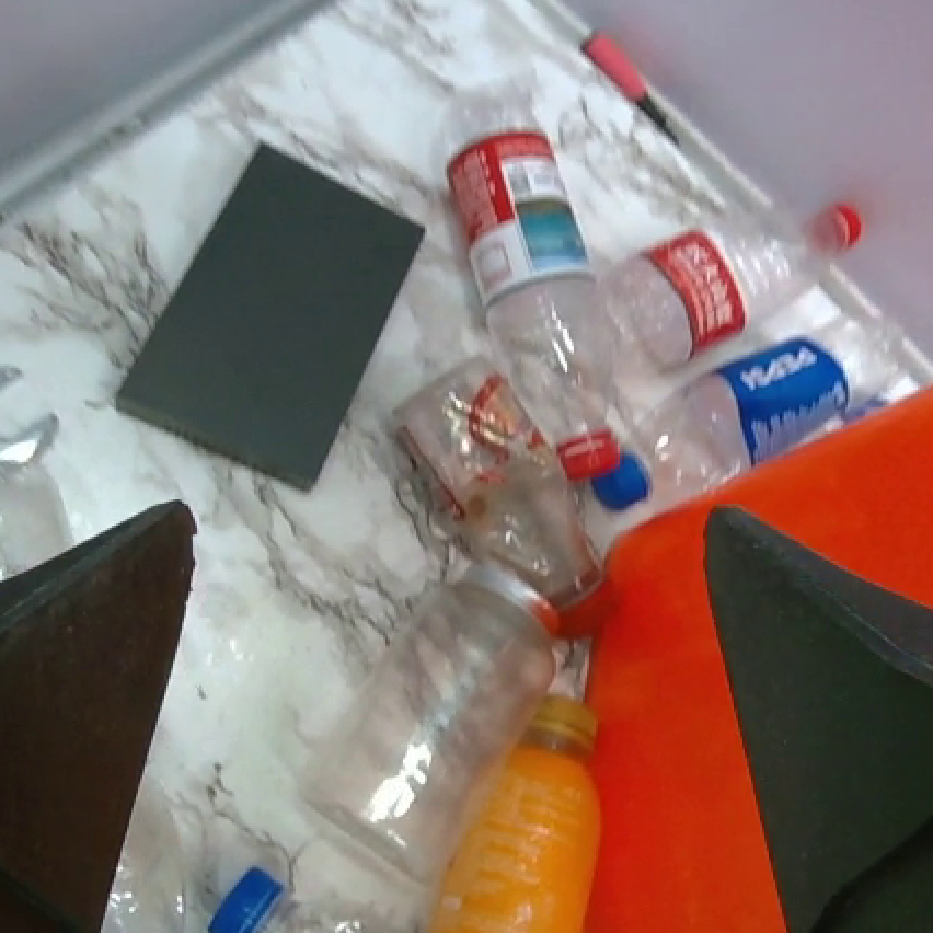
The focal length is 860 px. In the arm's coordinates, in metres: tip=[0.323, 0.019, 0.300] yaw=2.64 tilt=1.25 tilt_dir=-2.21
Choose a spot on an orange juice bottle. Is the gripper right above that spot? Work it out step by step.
Orange juice bottle: at (526, 861)
Spot straight below the gripper: (233, 655)
Error right in the image ≈ 0.121 m
Error up in the image ≈ -0.085 m
Image right, in the arm's axes = (cos(yaw), sin(yaw)) = (cos(2.64), sin(2.64)) = (-0.877, 0.481)
Image up, in the arm's axes = (-sin(yaw), cos(yaw)) = (-0.481, -0.877)
Move = error right * image right + error up * image up = 0.121 * (-0.877, 0.481) + (-0.085) * (-0.481, -0.877) = (-0.065, 0.133) m
Goal = tip + move = (0.323, 0.019) + (-0.065, 0.133) = (0.258, 0.152) m
Length of the move = sqrt((-0.065)^2 + 0.133^2) = 0.148 m
Lined up (within 0.02 m)? 0.148 >= 0.02, so no
